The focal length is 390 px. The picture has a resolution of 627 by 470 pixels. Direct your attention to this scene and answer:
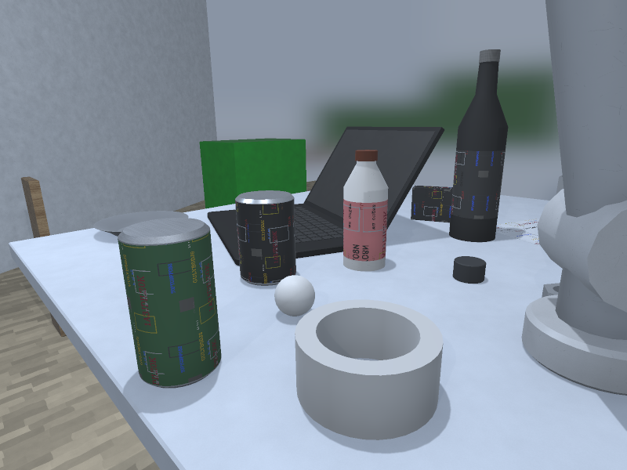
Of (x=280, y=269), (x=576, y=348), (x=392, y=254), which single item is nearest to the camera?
(x=576, y=348)

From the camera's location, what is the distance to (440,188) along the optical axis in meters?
0.781

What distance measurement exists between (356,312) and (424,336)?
64mm

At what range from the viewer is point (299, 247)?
0.607 meters

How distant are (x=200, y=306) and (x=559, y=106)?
12.00 inches

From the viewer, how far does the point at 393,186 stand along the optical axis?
26.02 inches

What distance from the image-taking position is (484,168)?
24.62 inches

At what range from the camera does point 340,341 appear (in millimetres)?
330

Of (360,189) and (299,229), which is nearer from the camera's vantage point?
(360,189)

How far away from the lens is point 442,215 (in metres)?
0.790

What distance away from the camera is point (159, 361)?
29.3 centimetres

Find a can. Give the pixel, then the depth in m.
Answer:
(172,300), 0.281 m

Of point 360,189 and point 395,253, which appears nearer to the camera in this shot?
point 360,189

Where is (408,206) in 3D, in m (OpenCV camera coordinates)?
(0.230, -0.069, 0.947)

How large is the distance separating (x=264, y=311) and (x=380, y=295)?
137mm

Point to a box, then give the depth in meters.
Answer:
[431,204], 0.793 meters

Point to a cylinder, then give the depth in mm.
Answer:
[469,269], 487 mm

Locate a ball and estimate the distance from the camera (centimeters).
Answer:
[295, 295], 39.3 centimeters

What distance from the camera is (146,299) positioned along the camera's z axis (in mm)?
280

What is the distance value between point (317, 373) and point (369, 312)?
0.088 m

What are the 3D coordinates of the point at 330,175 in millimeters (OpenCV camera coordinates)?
(38, -133, 885)
